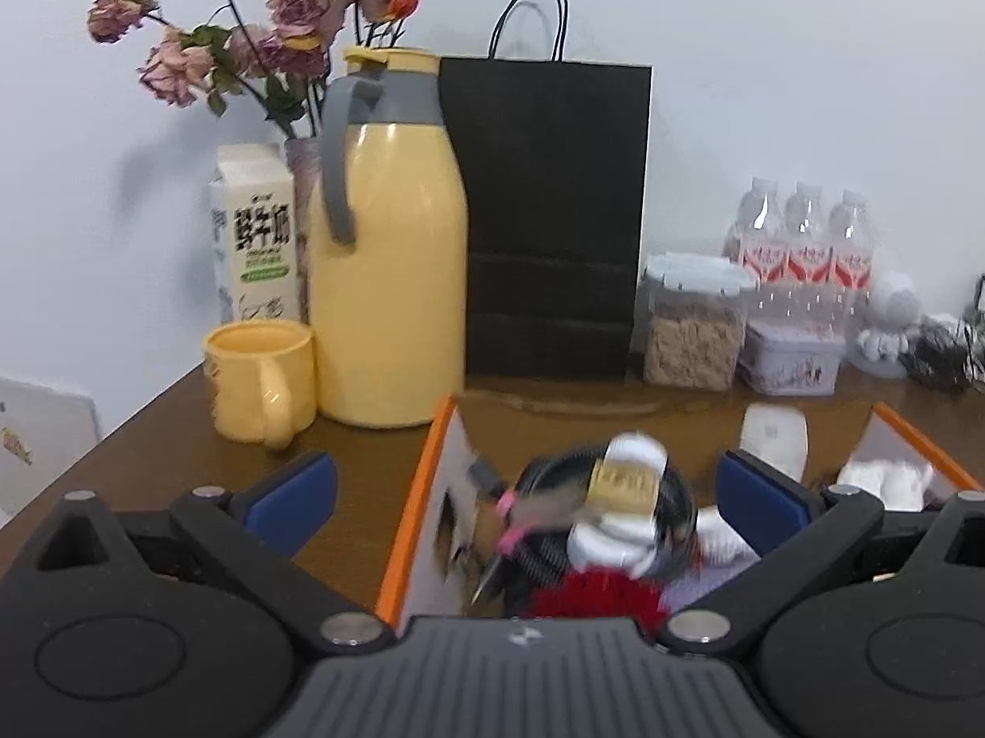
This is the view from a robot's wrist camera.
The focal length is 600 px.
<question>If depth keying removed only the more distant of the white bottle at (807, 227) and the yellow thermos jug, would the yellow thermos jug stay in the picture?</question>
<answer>yes</answer>
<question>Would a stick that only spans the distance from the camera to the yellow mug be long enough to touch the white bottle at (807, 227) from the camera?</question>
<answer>no</answer>
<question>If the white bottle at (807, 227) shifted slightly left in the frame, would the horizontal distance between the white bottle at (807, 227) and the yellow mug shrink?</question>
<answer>yes</answer>
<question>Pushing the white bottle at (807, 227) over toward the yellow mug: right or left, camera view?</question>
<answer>left</answer>
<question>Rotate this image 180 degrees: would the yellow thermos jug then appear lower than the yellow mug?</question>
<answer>yes</answer>
